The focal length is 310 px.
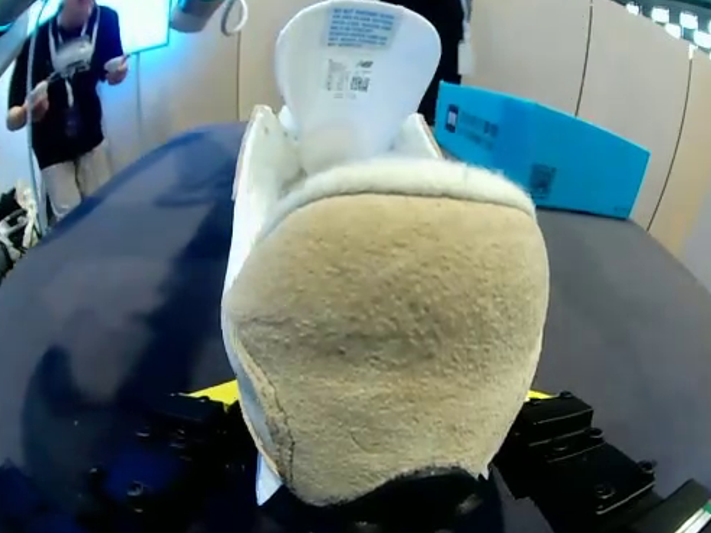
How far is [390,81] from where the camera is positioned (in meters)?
0.127

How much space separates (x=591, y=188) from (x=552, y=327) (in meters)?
0.320

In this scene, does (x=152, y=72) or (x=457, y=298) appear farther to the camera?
(x=152, y=72)

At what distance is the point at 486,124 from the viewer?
407 millimetres

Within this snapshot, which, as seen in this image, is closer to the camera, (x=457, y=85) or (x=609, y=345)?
(x=609, y=345)

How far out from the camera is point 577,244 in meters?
0.286

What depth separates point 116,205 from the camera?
0.307 m

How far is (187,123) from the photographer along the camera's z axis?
1.648 metres

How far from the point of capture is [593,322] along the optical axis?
0.184 metres

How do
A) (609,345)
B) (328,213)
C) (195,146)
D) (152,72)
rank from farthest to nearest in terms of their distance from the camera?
(152,72) → (195,146) → (609,345) → (328,213)

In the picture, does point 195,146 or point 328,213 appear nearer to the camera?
point 328,213

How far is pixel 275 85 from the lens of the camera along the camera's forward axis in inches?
58.72

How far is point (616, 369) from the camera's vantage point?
0.475ft

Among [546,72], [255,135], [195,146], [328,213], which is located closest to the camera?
[328,213]

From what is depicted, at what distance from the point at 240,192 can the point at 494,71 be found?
6.311ft

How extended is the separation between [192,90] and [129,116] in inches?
20.74

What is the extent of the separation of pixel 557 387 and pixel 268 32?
1.942 m

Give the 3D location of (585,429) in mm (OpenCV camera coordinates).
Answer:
(63, 45, 57)

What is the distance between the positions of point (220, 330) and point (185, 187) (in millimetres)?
273

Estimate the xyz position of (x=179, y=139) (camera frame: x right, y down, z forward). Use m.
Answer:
(-0.436, -0.312, 0.614)

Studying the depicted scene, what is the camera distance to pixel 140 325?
0.161 m

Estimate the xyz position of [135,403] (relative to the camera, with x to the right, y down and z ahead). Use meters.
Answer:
(-0.118, 0.072, 0.118)

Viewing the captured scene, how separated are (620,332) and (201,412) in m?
0.277
